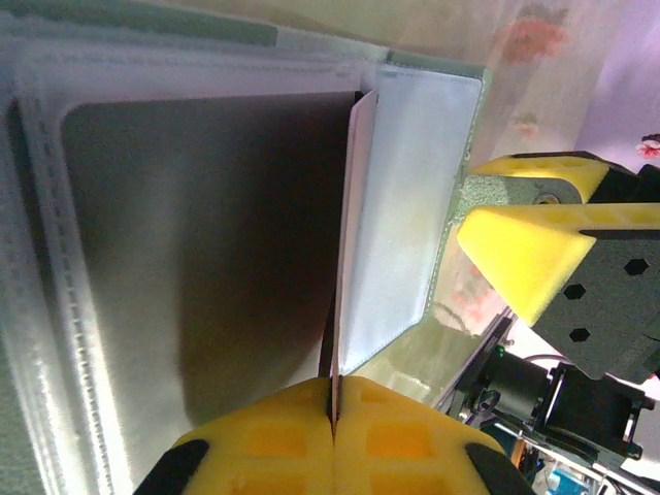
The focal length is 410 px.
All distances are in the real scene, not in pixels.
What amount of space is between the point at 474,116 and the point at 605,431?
0.36 metres

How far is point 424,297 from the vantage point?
194 millimetres

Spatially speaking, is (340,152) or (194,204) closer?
(194,204)

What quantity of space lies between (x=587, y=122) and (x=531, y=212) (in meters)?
0.64

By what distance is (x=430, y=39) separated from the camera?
11.6 centimetres

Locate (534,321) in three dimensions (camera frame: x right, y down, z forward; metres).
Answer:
(0.067, 0.024, 0.132)

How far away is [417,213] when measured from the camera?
0.493ft

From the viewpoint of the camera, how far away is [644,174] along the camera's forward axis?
0.17m

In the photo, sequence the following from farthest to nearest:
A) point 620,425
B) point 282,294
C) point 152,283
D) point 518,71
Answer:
1. point 620,425
2. point 518,71
3. point 282,294
4. point 152,283

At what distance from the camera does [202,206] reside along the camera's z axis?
0.226 ft

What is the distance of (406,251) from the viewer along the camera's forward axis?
0.15 meters

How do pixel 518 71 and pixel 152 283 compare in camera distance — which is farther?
pixel 518 71

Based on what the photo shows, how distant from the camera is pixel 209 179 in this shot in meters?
0.07

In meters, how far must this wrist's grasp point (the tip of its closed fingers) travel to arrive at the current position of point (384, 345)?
0.08

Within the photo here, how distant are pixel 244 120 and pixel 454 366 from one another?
0.31 meters

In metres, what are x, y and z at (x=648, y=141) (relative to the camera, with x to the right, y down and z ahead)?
(0.473, -0.157, 0.597)

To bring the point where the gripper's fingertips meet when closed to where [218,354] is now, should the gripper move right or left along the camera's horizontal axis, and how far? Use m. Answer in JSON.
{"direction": "left", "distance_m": 0.024}

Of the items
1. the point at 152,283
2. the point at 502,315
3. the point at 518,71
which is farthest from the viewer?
the point at 502,315

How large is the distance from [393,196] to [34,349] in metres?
0.10

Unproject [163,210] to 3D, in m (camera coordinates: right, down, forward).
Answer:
(-0.026, -0.006, 0.063)

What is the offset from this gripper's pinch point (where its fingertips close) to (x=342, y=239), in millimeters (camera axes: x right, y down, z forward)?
(2, -32, 7)

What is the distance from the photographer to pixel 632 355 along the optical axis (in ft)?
0.45

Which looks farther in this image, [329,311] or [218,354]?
[329,311]

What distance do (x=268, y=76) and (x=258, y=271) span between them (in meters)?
0.04

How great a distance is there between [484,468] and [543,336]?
0.09 metres

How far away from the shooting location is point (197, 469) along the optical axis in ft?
0.18

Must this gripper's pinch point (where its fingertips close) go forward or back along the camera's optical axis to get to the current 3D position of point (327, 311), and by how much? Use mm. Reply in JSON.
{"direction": "forward", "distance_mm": 23}
